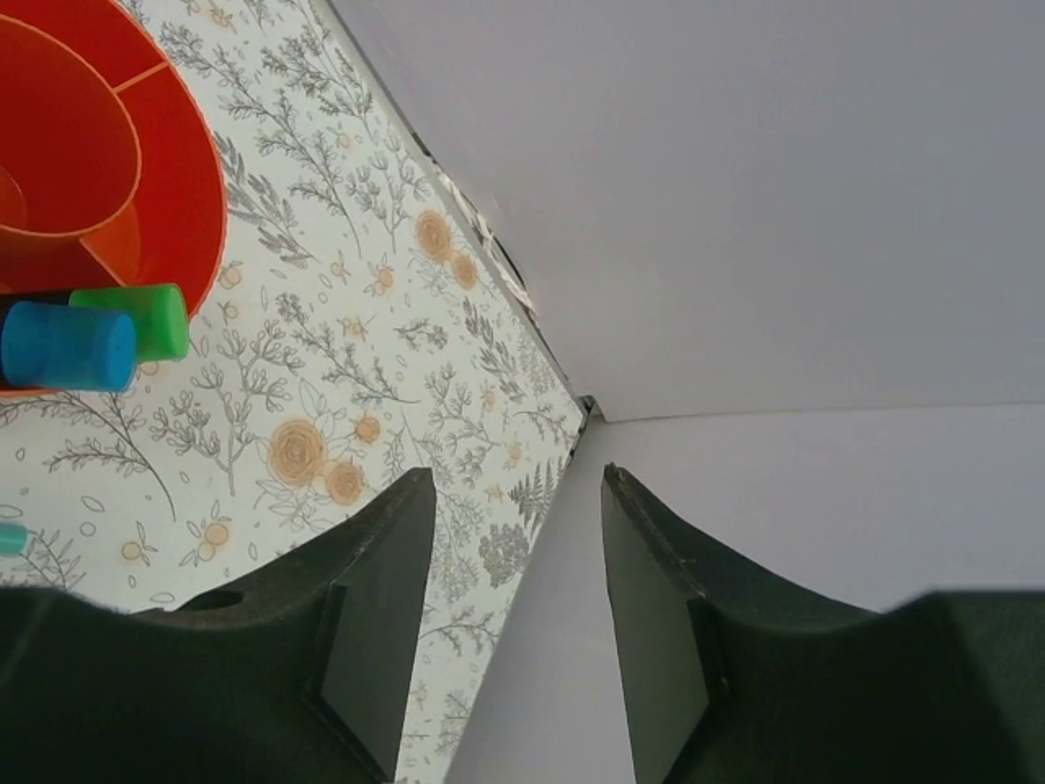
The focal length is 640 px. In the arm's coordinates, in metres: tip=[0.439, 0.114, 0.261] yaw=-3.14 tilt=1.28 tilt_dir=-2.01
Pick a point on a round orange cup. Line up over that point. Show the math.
Round orange cup: at (71, 151)
Spot straight below the gripper: (83, 494)
Error right in the image ≈ -0.051 m
Error up in the image ≈ 0.113 m
Image right, in the arm's axes = (cos(yaw), sin(yaw)) = (cos(-3.14), sin(-3.14)) = (-1.000, -0.002)
Image up, in the arm's axes = (-sin(yaw), cos(yaw)) = (0.002, -1.000)
Move = error right × image right + error up × image up = -0.051 × (-1.000, -0.002) + 0.113 × (0.002, -1.000) = (0.051, -0.113) m
Goal = tip + move = (0.439, 0.114) + (0.051, -0.113) = (0.490, 0.001) m
Distance to move = √(0.051² + (-0.113)²) = 0.124 m
Already lined up (within 0.02 m)? 0.124 ≥ 0.02, so no
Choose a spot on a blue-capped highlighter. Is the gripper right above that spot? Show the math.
Blue-capped highlighter: at (56, 347)
Spot straight below the gripper: (83, 494)
Error right in the image ≈ -0.052 m
Error up in the image ≈ 0.041 m
Image right, in the arm's axes = (cos(yaw), sin(yaw)) = (cos(-3.14), sin(-3.14)) = (-1.000, -0.002)
Image up, in the arm's axes = (-sin(yaw), cos(yaw)) = (0.002, -1.000)
Move = error right × image right + error up × image up = -0.052 × (-1.000, -0.002) + 0.041 × (0.002, -1.000) = (0.052, -0.041) m
Goal = tip + move = (0.439, 0.114) + (0.052, -0.041) = (0.491, 0.073) m
Distance to move = √(0.052² + (-0.041)²) = 0.066 m
Lined up (within 0.02 m)? 0.066 ≥ 0.02, so no
